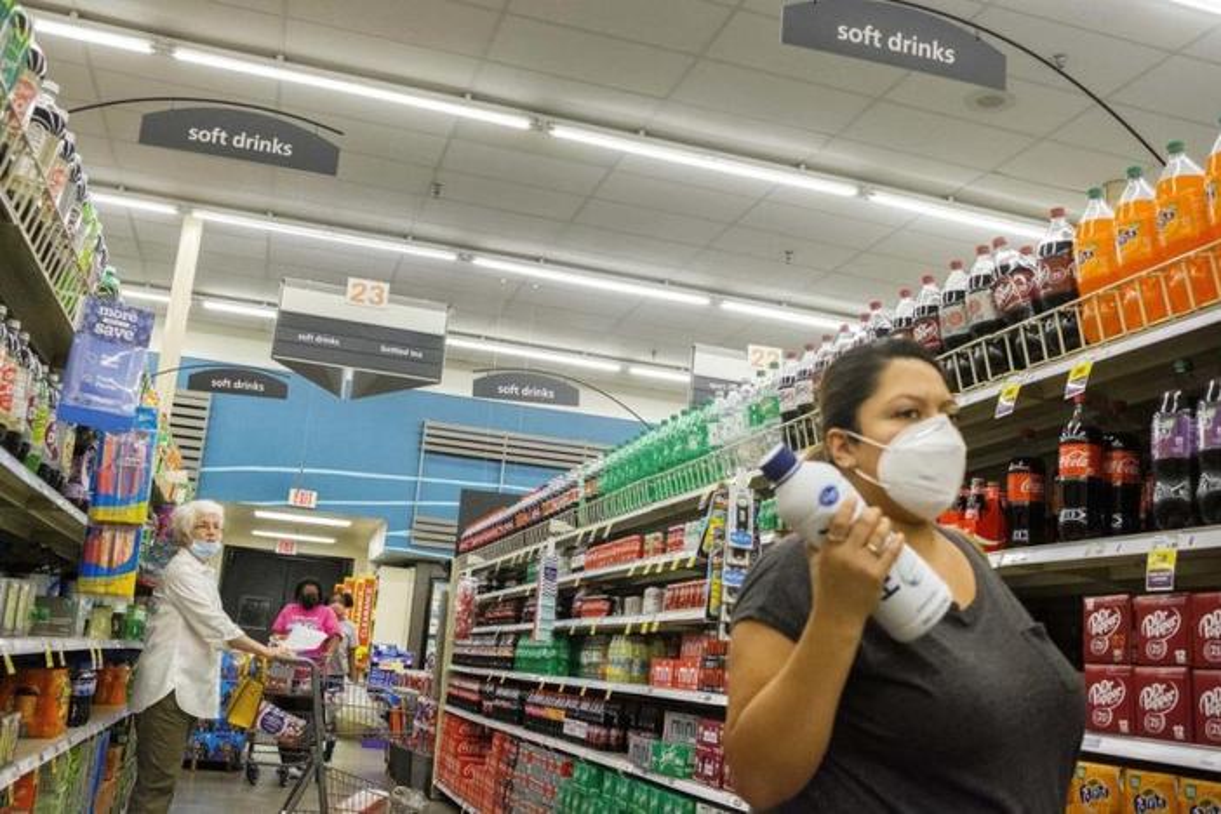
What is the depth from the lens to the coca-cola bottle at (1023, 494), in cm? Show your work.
Edge pixels: (1024, 454), (1027, 545)
Physical span parallel to the image plane ≈ 23.0 cm
Span in the image = √((1027 - 1024)² + (545 - 454)²) = 91 px
Focal length ≈ 1060 px
Distance from the camera = focal length · physical span / span in the image = 1060 · 23.0 / 91 = 267.9 cm
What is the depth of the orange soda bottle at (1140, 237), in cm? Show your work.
Edge pixels: (1130, 166), (1146, 326)
Physical span parallel to the image plane ≈ 36.5 cm
Span in the image = √((1146 - 1130)² + (326 - 166)²) = 161 px
Distance from the camera = focal length · physical span / span in the image = 1060 · 36.5 / 161 = 240.3 cm
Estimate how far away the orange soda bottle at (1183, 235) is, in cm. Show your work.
Edge pixels: (1174, 141), (1196, 307)
Physical span parallel to the image plane ≈ 36.5 cm
Span in the image = √((1196 - 1174)² + (307 - 141)²) = 167 px
Distance from the camera = focal length · physical span / span in the image = 1060 · 36.5 / 167 = 231.7 cm
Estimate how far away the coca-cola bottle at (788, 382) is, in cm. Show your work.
Edge pixels: (792, 352), (784, 421)
Physical span parallel to the image plane ≈ 25.4 cm
Span in the image = √((792 - 784)² + (421 - 352)²) = 69 px
Distance from the camera = focal length · physical span / span in the image = 1060 · 25.4 / 69 = 390.2 cm
